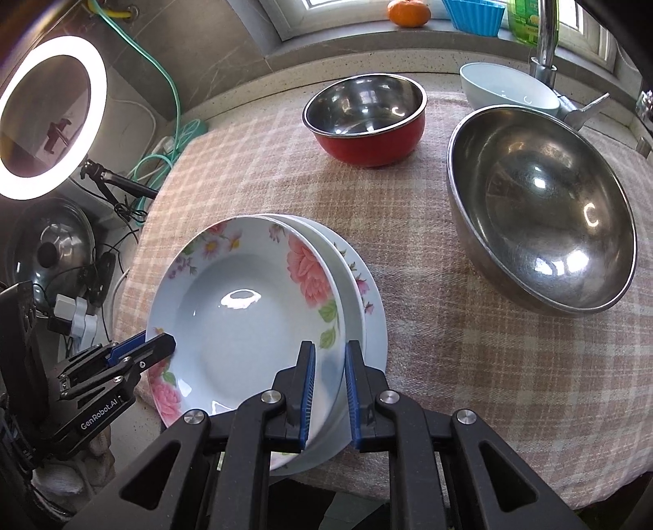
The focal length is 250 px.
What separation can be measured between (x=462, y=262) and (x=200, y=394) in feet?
0.736

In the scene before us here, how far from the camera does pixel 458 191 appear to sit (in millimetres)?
113

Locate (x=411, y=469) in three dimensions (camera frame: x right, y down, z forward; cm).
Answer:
(2.0, 4.6, 4.6)

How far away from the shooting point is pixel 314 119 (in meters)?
0.196

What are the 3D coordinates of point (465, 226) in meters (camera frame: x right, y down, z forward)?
(0.068, -0.028, 0.108)

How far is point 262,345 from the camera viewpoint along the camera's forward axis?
0.551 ft

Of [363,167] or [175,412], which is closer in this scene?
[175,412]

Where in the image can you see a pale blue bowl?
(502, 90)

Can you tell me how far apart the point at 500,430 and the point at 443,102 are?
333mm

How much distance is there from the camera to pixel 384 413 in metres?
0.072

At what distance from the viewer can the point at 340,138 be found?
0.548ft

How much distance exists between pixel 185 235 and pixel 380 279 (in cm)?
24.9

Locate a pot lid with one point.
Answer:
(49, 249)

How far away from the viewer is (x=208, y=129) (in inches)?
17.55

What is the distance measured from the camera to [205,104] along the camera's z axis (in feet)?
1.412

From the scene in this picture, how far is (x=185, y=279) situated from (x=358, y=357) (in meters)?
0.162

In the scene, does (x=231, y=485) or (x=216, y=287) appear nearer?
(x=231, y=485)

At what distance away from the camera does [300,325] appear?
6.11 inches

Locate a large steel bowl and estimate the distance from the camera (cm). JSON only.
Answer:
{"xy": [539, 212], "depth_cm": 11.6}

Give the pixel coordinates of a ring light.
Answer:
[49,118]

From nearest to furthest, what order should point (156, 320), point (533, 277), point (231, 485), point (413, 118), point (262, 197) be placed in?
point (231, 485)
point (533, 277)
point (413, 118)
point (156, 320)
point (262, 197)

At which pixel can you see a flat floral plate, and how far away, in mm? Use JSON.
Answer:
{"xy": [374, 310], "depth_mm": 140}

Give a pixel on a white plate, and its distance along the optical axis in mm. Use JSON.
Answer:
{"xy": [351, 294], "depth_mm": 131}
